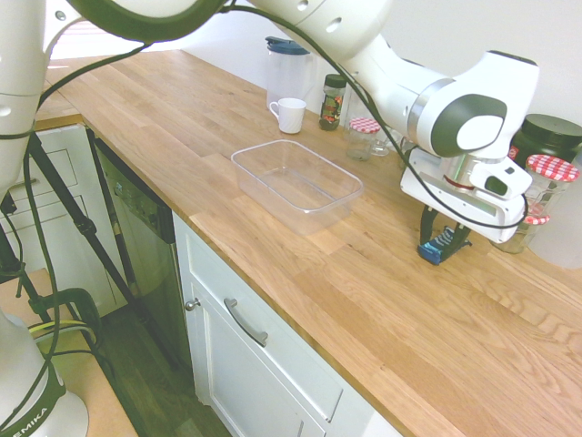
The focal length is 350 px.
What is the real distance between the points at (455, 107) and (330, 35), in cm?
19.8
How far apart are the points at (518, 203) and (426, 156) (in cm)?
16.0
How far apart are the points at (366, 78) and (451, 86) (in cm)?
10.6
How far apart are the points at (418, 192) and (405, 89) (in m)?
0.209
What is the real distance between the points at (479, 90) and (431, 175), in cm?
18.9
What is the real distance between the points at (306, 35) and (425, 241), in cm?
46.9
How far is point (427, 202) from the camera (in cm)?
61.7
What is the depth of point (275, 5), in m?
0.293
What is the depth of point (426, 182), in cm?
60.6
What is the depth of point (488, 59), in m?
0.445
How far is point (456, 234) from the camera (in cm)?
60.0
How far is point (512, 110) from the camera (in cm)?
45.9
